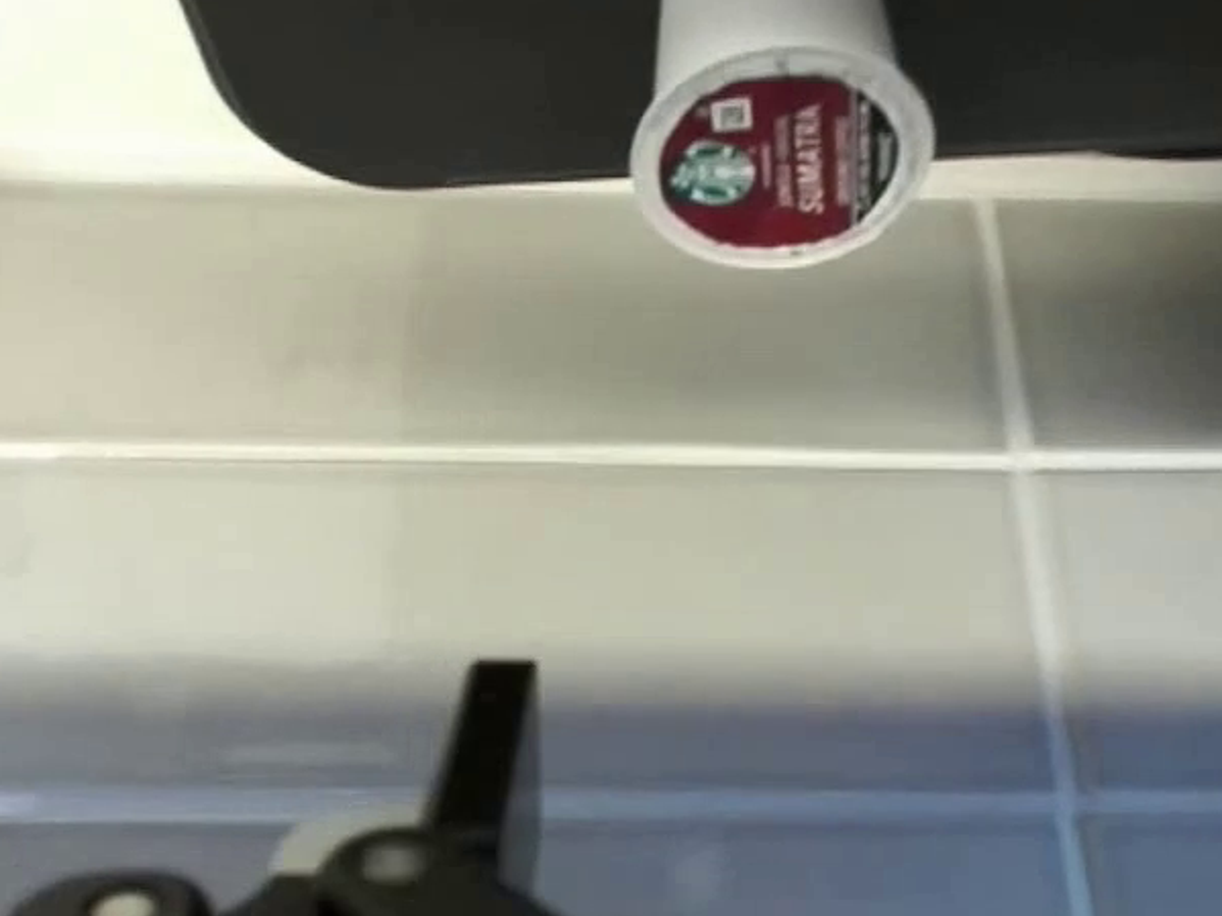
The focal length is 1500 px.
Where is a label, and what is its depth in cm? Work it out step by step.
Pixel: (782, 145)
Edge pixels: (662, 162), (896, 162)
Size in the image = 896 − 662 = 234 px
Real size ≈ 3.9 cm
Distance = focal length × real size / size in the image = 1500 × 3.9 / 234 = 25.0 cm
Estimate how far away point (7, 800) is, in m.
0.37
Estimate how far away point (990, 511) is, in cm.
42.2
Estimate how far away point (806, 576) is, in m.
0.41
